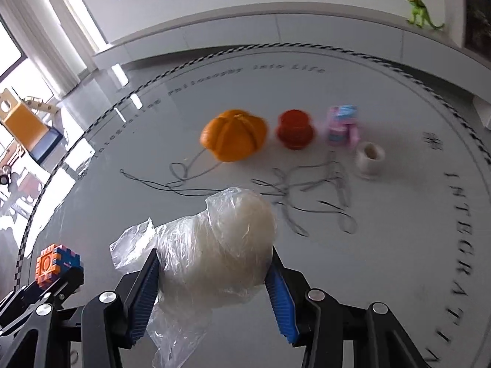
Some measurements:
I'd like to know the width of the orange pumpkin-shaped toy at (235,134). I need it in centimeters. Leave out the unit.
5.4

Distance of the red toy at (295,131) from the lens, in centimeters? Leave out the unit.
21.3

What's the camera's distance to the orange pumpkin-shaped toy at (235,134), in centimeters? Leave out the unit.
21.7

